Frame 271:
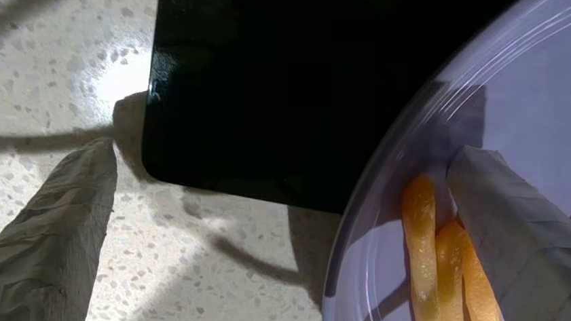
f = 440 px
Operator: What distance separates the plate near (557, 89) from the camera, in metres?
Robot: The picture puts the plate near (557, 89) at a depth of 0.129 metres.
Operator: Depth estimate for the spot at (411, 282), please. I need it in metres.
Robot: The distance from the camera to the spot at (411, 282) is 0.152 metres.
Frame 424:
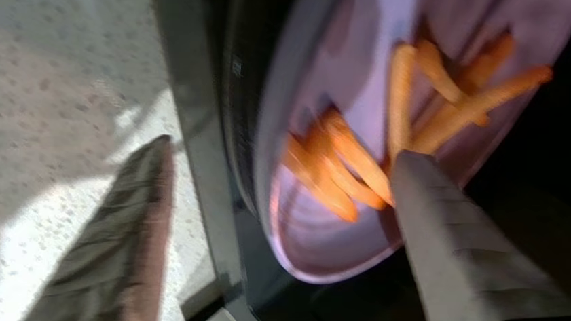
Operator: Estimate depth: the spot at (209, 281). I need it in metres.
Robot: From where the picture was taken, the spot at (209, 281) is about 0.306 metres away.
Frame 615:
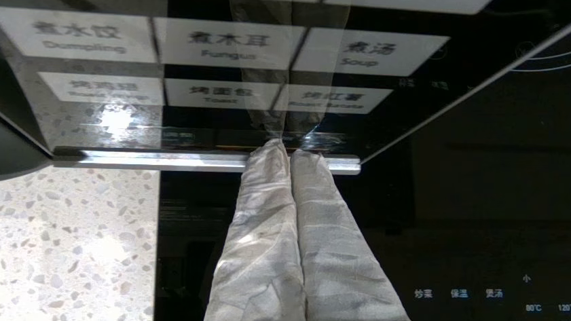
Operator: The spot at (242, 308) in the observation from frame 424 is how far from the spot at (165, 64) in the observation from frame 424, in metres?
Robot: Taking depth into account, the spot at (165, 64) in the observation from frame 424 and the spot at (242, 308) in the observation from frame 424 are 0.147 metres apart.
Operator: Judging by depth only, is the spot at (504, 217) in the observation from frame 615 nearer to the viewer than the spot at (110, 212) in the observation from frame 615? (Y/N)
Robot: N
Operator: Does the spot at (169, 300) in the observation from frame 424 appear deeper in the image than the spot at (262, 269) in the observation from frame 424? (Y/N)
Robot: Y
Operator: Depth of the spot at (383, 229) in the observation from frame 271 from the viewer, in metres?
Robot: In camera coordinates, the spot at (383, 229) in the observation from frame 271 has a depth of 0.144 metres.
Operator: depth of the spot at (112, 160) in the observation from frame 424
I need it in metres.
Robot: The camera depth at the spot at (112, 160) in the observation from frame 424 is 0.200 metres.
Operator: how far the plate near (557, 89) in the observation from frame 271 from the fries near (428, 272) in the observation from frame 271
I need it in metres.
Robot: Measured point to point, the plate near (557, 89) in the observation from frame 271 and the fries near (428, 272) in the observation from frame 271 are 0.064 metres apart.
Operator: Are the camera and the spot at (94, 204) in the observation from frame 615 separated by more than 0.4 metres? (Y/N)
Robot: N
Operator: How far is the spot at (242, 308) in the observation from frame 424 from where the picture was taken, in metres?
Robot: In camera coordinates, the spot at (242, 308) in the observation from frame 424 has a depth of 0.258 metres.
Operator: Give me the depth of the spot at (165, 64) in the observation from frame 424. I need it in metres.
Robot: The camera sees the spot at (165, 64) in the observation from frame 424 at a depth of 0.193 metres.
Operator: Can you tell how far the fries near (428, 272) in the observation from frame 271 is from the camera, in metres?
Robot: The range from the camera to the fries near (428, 272) in the observation from frame 271 is 0.145 metres.
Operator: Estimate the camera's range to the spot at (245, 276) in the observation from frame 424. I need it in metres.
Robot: The camera's distance to the spot at (245, 276) in the observation from frame 424 comes out to 0.232 metres.
